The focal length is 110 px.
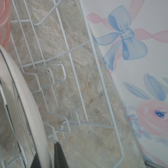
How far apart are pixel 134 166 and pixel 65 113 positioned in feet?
1.17

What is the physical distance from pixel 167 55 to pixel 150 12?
10.4cm

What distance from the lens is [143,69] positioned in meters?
0.39

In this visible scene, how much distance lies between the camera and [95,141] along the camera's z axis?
352 millimetres

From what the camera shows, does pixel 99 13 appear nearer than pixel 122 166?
Yes

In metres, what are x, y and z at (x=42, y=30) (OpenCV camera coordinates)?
(-0.097, -0.120, 0.258)

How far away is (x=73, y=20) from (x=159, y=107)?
356 mm

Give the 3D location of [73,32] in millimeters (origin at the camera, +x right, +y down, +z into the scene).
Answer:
(-32, -134, 326)

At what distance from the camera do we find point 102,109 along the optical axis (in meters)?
0.38

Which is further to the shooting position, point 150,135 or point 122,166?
point 150,135

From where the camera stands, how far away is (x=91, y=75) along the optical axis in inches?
14.30

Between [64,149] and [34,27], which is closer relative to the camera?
[34,27]

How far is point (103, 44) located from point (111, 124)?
0.24 m

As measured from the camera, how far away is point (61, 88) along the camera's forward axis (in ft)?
0.93

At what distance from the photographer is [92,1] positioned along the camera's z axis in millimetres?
356

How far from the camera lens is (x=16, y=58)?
0.21m

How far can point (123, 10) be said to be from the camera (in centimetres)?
33.5
